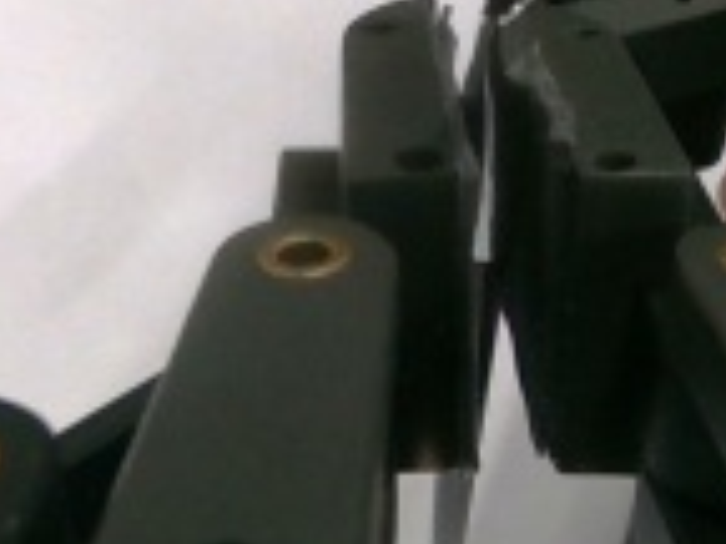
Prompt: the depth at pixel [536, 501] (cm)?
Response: about 29.5 centimeters

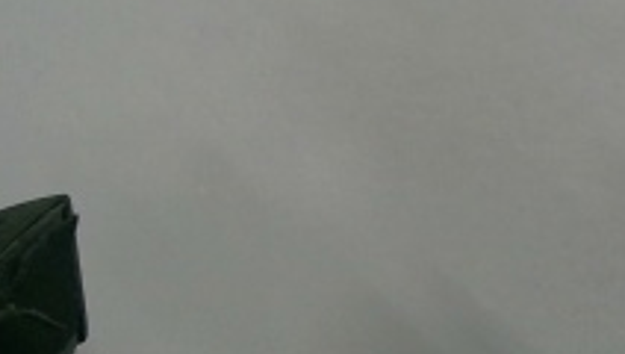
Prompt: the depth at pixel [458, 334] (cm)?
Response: about 14.3 centimeters

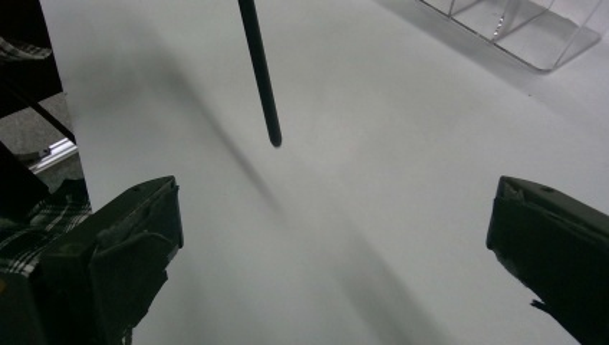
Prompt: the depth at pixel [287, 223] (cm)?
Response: about 17.9 centimeters

